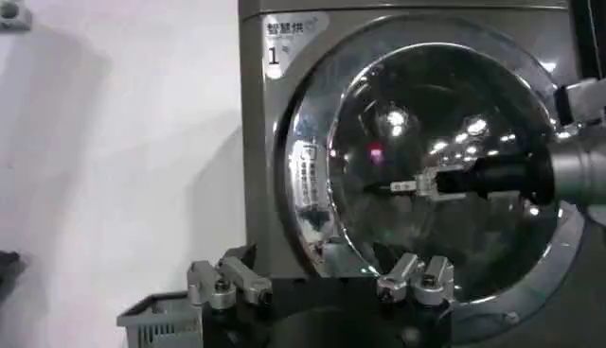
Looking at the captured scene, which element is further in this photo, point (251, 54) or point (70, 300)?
point (70, 300)

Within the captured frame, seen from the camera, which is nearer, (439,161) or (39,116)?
(439,161)

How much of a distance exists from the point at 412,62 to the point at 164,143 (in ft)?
3.46

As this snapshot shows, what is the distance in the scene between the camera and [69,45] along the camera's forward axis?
4.283 ft

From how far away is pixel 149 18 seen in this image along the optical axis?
4.377 ft

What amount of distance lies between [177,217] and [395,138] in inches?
38.62

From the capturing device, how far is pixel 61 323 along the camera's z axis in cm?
120.3

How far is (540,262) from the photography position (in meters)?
0.52

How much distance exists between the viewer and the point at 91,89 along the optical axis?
1.29m

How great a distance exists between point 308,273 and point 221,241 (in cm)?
81.3

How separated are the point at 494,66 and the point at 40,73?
1.63 meters

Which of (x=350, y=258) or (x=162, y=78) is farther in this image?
(x=162, y=78)

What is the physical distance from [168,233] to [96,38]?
0.88 m

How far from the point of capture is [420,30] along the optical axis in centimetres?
56.5

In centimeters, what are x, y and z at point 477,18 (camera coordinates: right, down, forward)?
(35.6, -32.7, 63.4)

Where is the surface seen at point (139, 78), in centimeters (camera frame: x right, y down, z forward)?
(-69.2, -42.2, 130.8)

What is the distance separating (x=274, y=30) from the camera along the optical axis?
1.871ft

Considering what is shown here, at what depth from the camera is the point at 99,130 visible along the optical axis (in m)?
1.28

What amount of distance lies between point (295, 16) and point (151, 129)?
0.95 metres

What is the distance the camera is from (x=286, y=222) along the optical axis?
1.774 ft

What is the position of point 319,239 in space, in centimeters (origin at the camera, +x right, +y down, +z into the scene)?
(2.6, 10.3, 52.3)
